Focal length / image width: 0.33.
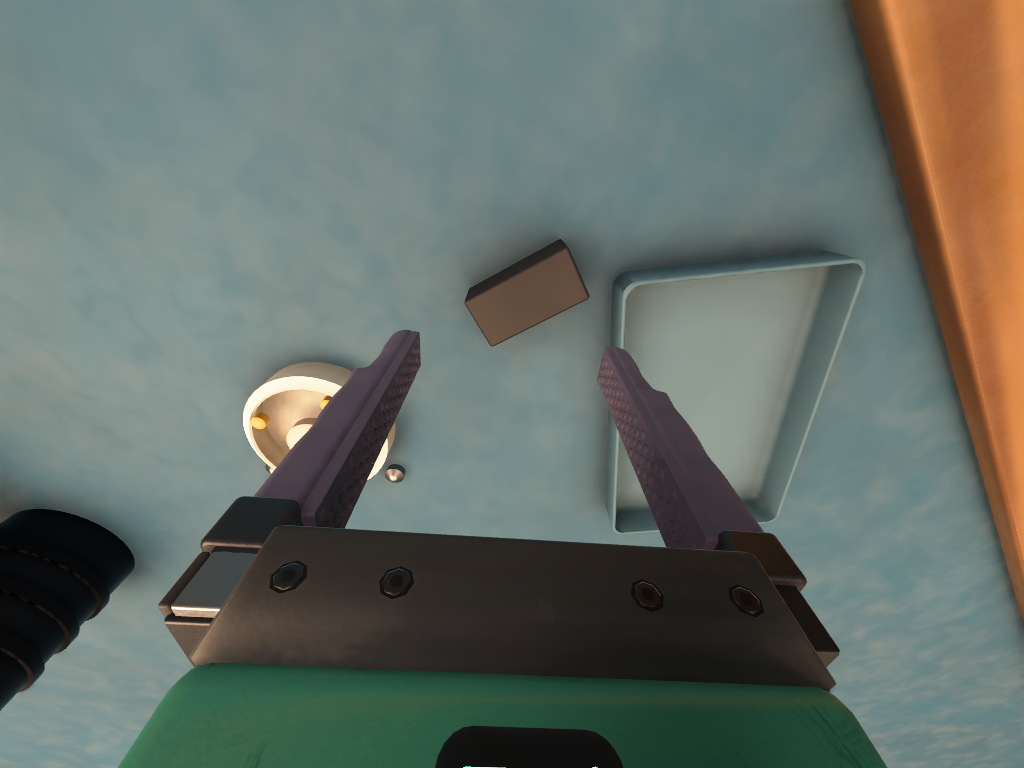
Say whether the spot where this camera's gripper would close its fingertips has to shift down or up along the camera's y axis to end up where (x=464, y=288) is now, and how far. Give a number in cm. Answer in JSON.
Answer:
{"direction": "up", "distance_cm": 5.1}

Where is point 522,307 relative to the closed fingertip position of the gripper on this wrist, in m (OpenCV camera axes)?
(0.007, -0.033, 0.054)

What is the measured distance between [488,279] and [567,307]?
0.054 metres

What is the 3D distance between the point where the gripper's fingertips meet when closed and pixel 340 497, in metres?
0.098

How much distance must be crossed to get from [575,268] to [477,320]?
6.5cm

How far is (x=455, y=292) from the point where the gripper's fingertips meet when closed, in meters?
0.100

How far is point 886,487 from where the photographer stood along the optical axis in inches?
13.34

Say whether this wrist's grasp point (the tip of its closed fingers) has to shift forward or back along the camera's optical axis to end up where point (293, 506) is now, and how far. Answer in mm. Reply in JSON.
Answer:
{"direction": "back", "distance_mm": 95}

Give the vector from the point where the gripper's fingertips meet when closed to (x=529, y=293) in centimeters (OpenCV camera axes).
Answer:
(1.1, -4.0, 5.0)

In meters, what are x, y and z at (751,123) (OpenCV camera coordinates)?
(0.131, -0.142, 0.203)

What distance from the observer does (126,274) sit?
24.0 cm

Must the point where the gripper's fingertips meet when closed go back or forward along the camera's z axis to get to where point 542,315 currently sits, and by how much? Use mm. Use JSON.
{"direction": "forward", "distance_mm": 57}

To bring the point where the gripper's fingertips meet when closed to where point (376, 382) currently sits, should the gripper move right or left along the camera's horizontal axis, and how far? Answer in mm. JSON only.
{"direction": "left", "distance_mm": 43}

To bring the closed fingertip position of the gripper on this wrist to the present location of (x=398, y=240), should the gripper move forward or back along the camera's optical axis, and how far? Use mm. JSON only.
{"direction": "forward", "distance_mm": 63}

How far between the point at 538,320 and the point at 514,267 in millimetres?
36

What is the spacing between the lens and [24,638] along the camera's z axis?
0.953 feet

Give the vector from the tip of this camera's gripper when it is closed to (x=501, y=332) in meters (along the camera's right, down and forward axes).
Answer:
(-0.006, -0.019, 0.062)

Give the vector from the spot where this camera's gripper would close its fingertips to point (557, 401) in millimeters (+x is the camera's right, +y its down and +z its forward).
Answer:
(36, 26, 122)

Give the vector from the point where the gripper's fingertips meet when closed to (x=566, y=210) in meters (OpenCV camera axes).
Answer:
(0.033, -0.092, 0.056)

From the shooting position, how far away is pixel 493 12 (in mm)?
180
